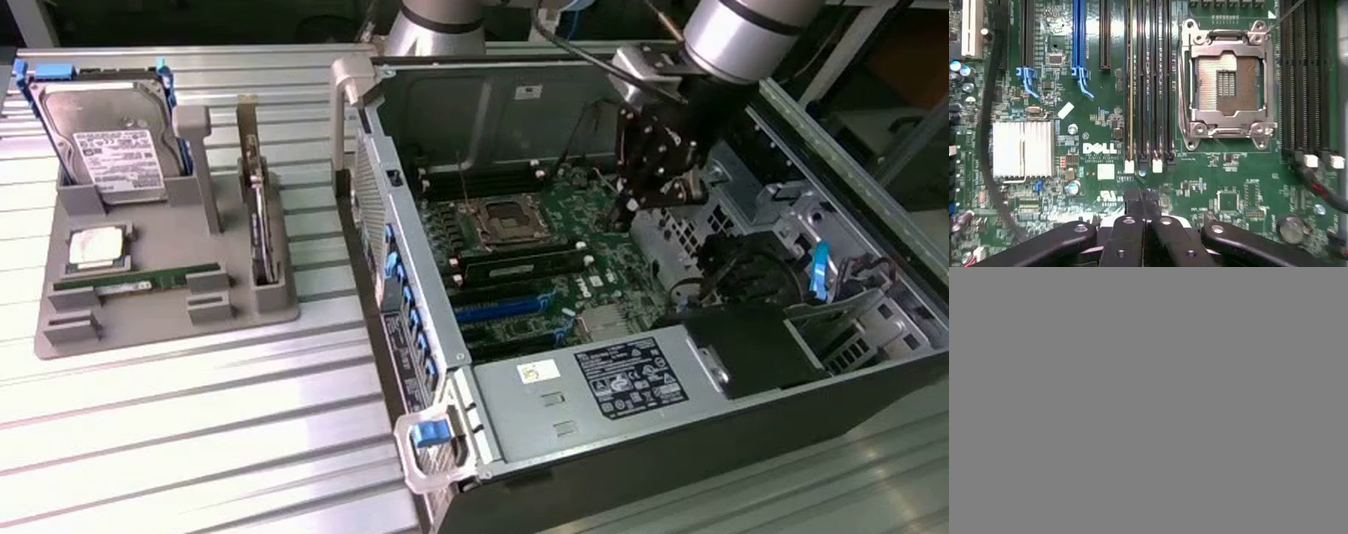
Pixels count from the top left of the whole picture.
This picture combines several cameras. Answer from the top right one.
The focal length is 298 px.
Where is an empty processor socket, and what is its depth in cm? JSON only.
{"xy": [1228, 82], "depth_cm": 23.4}
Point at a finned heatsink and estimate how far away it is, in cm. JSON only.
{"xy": [1022, 149], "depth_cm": 22.6}
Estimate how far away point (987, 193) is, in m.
0.23
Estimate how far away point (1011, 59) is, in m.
0.23
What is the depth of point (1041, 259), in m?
0.09
